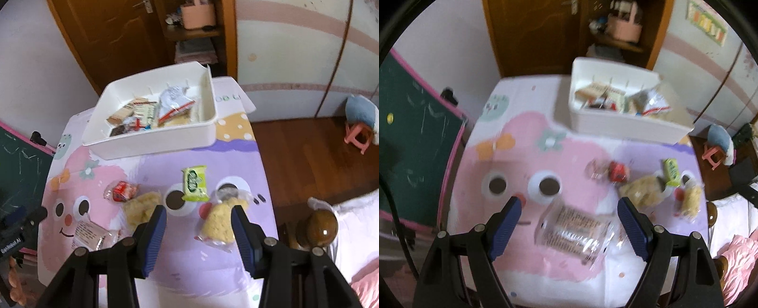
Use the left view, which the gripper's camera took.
[request] Check whether the distance from the camera to the yellow snack bag near (x=218, y=223) is below 0.5 m. Return a boolean.
[reply] true
[request] So which is further, the white bin near (x=154, y=143) or the mat near (x=170, y=264)?
[reply] the white bin
[request] Is it the point at (x=148, y=93) or the point at (x=179, y=48) that's farther from the camera?
[reply] the point at (x=179, y=48)
[request] I'd like the distance from the camera to the point at (x=261, y=105). In meters, please.
[reply] ~1.063 m
[request] What's the distance to the point at (x=111, y=226) from the camera position in meters?
[reply] ~0.307 m
